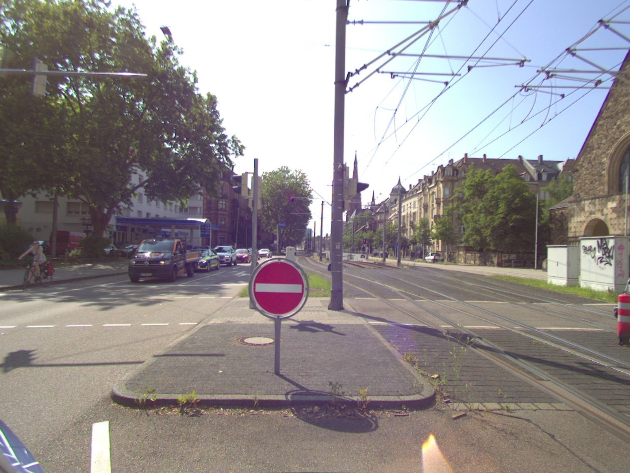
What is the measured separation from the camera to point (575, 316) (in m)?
9.48

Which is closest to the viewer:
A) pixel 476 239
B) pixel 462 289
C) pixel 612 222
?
pixel 462 289

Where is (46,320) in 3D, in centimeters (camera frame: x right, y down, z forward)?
(-549, 166, 796)

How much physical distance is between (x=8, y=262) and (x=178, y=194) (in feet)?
52.2

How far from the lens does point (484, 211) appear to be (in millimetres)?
50185

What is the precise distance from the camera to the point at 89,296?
12216 mm

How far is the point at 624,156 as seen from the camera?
3814 cm

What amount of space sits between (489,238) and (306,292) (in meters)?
41.0

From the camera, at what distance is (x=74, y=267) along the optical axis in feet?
82.3

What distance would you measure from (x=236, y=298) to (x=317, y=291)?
319 cm

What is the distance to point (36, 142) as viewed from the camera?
2911cm

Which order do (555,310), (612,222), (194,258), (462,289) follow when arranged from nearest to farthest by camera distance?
(555,310)
(462,289)
(194,258)
(612,222)

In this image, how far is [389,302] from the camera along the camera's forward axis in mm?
11143

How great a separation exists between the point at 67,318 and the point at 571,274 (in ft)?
60.8

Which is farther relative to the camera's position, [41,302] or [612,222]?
[612,222]

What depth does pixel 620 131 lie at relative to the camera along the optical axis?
37.7 m

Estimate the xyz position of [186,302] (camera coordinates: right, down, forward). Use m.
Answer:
(-3.54, 1.75, 10.74)

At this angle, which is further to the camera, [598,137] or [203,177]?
[598,137]

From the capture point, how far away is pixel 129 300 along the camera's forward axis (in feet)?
36.3

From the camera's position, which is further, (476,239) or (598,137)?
(476,239)

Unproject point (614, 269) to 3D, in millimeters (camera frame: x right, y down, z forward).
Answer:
(10841, 1173, 14359)

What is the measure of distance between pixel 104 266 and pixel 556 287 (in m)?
27.2

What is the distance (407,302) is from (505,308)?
99.8 inches
